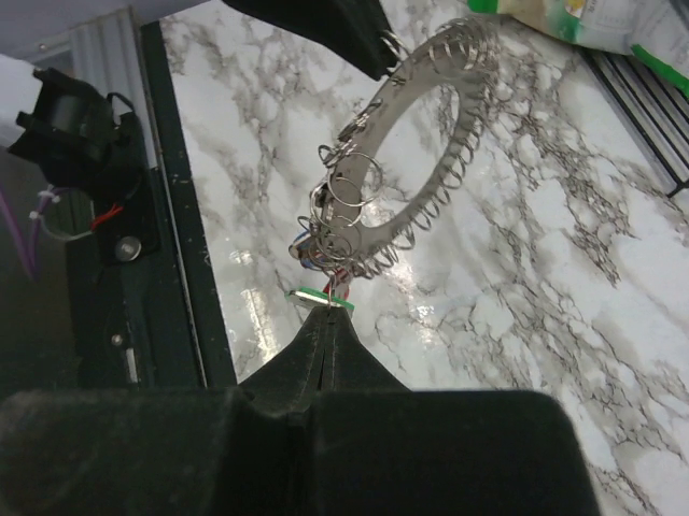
**At what distance from the camera does the surface at (129, 23) appear?**
599 millimeters.

**is the surface at (410, 376) behind the surface at (206, 256) depth-wise**
Nope.

**Estimate the camera's range to the surface at (362, 326).**
420 millimeters.

**Compute the depth of the surface at (411, 318) in camera coordinates.**
416 millimeters.

